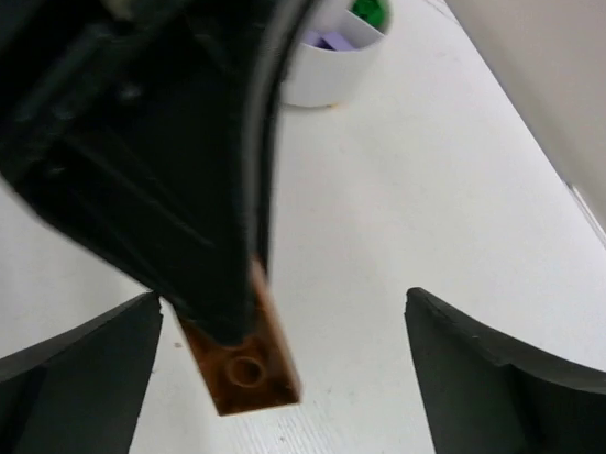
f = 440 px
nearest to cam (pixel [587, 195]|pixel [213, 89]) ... pixel [213, 89]
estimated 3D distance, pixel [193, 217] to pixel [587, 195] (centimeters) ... 58.0
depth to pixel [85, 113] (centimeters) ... 10.2
